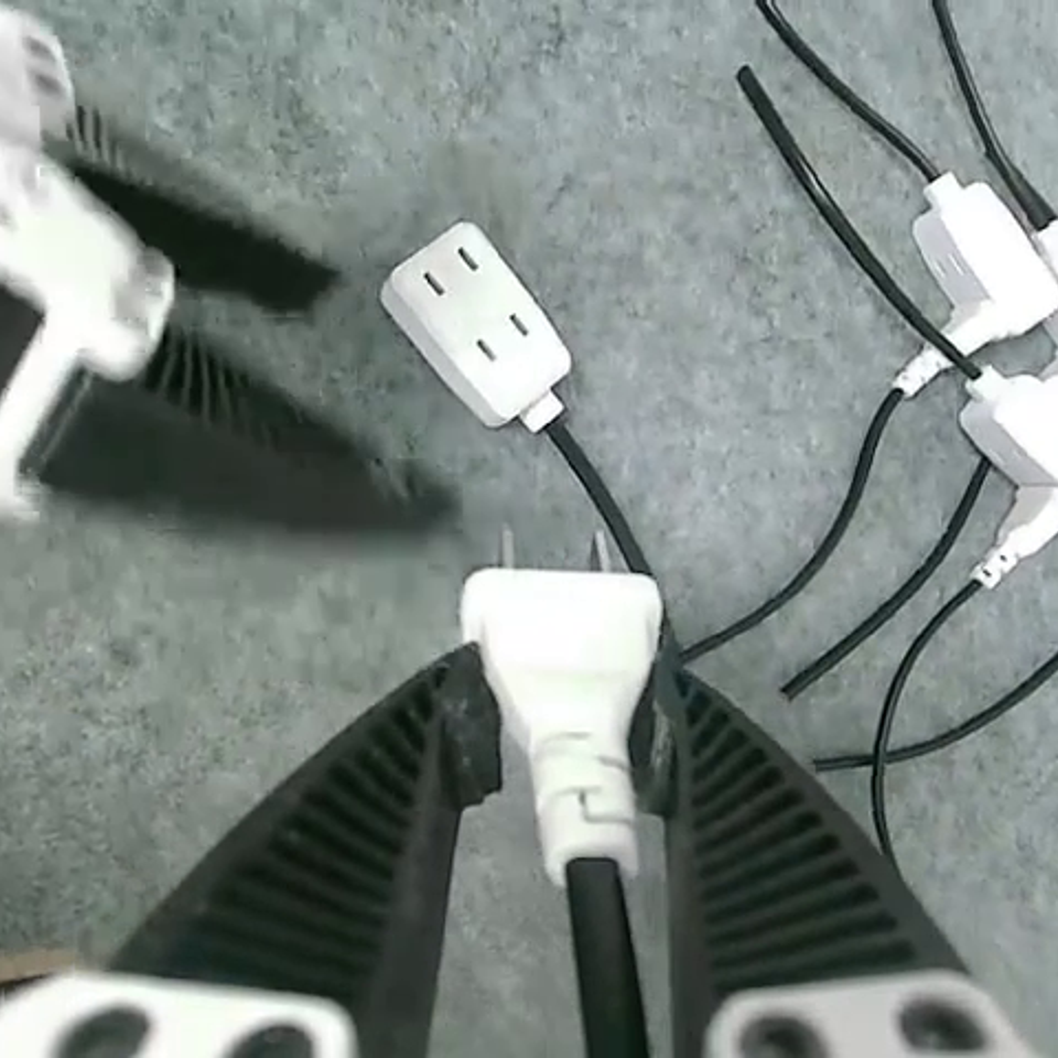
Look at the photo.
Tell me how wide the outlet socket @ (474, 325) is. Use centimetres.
3.3
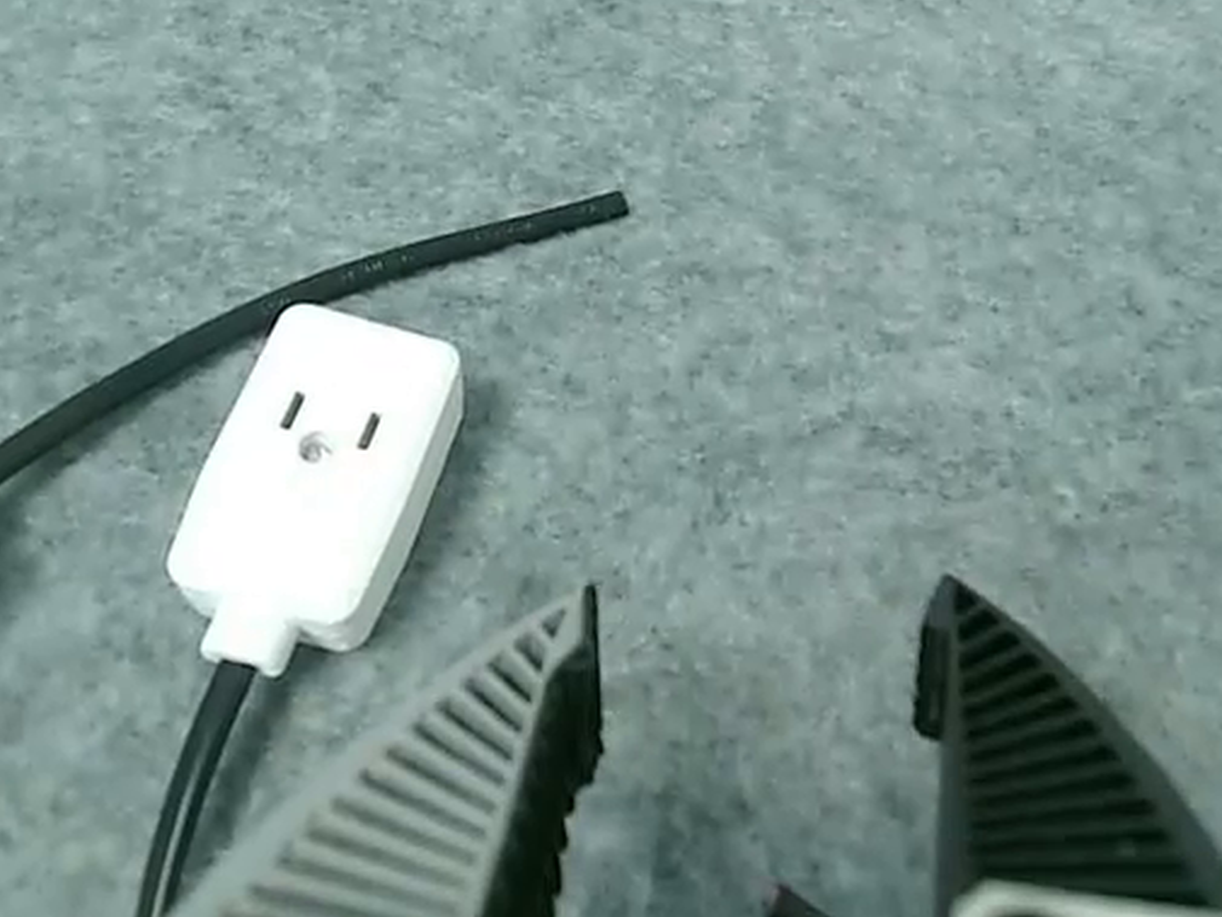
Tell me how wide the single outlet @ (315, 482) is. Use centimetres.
3.1
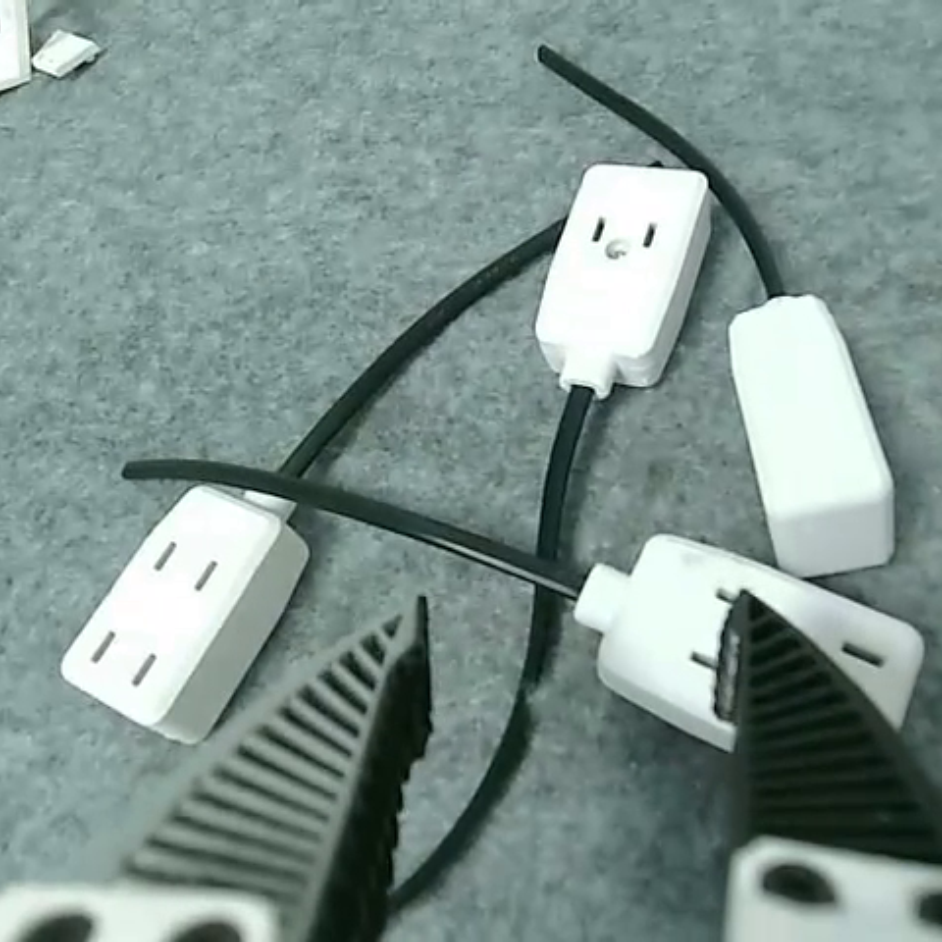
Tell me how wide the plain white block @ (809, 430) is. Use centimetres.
2.1
